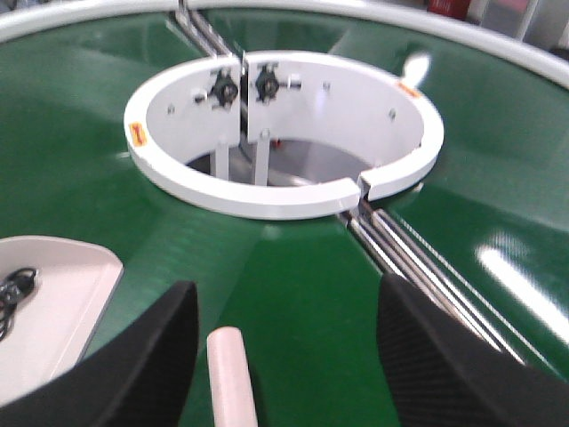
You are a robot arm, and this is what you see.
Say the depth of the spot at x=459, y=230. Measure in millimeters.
736
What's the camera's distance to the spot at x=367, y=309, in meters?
0.589
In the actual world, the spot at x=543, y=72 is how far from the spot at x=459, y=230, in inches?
33.3
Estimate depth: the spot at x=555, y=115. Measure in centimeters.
110.8
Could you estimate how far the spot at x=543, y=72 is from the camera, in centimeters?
130.1
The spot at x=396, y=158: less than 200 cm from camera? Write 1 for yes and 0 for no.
1
